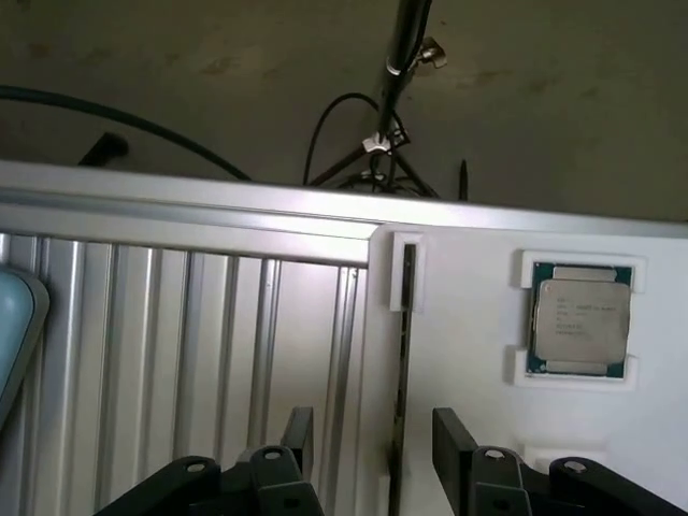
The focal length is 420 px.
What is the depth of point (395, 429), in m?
0.208
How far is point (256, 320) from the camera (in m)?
0.219
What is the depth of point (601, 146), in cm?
103.1
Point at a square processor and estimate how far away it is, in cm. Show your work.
Pixel: (582, 301)
Edge pixels: (576, 374), (582, 266)
Size in the image = √((582 - 576)² + (374 - 266)²) = 108 px
True size ≈ 5.1 cm
Distance = focal length · true size / size in the image = 420 · 5.1 / 108 = 19.8 cm
